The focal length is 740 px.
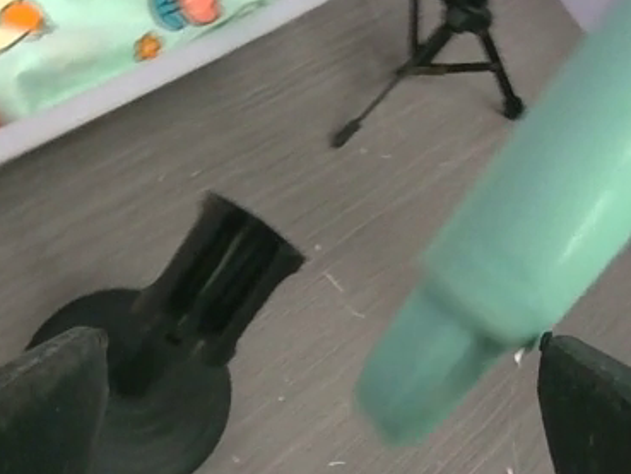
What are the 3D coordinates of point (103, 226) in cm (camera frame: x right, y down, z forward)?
(-12.3, -0.6, 43.3)

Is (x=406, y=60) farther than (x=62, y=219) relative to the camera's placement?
Yes

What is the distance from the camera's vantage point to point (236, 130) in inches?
19.45

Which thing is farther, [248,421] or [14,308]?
[248,421]

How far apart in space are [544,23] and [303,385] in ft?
1.370

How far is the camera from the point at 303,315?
1.513 feet

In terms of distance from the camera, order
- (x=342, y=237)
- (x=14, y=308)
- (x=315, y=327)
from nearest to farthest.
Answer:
(x=14, y=308) → (x=315, y=327) → (x=342, y=237)

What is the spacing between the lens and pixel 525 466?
0.482 metres

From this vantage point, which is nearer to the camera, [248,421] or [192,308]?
[192,308]

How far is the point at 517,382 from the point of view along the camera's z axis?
1.659ft

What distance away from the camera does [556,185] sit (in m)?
0.138

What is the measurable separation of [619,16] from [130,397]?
0.314 meters

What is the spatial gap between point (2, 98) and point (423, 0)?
0.364 meters

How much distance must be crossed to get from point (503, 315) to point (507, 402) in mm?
378

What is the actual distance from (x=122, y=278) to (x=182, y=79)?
0.145 m

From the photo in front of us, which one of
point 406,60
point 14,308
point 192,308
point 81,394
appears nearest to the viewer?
point 81,394

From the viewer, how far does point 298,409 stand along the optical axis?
436 millimetres

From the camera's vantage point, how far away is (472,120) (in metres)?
0.583

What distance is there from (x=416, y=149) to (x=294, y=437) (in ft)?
0.765

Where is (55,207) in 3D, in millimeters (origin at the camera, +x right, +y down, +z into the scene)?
(-148, -16, 426)

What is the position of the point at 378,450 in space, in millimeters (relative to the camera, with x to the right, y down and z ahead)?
(39, 131, 446)

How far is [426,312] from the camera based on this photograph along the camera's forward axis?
0.499 ft

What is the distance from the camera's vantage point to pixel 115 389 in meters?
0.380
